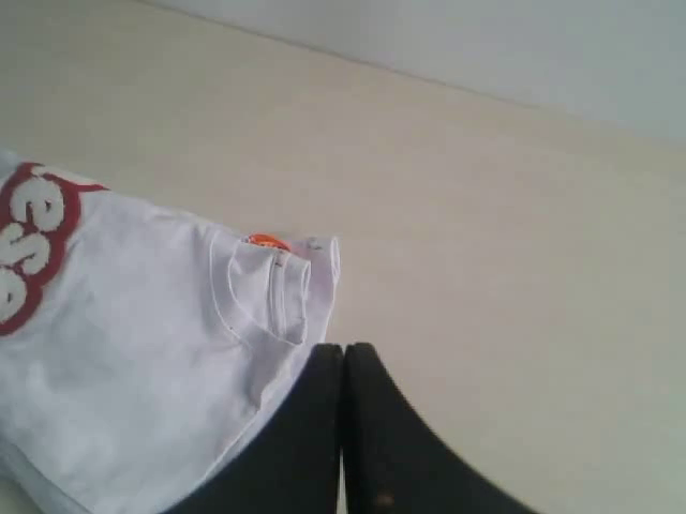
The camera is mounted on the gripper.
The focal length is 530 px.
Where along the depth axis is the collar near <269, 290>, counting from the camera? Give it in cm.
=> It's about 41.6 cm away.
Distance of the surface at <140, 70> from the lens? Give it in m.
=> Around 0.533 m.
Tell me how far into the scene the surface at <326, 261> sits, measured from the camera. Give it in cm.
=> The camera is 43.3 cm from the surface at <326, 261>.
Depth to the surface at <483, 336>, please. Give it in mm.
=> Roughly 409 mm from the viewpoint.
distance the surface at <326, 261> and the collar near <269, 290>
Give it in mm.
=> Somewhere around 52 mm.
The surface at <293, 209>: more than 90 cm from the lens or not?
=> No
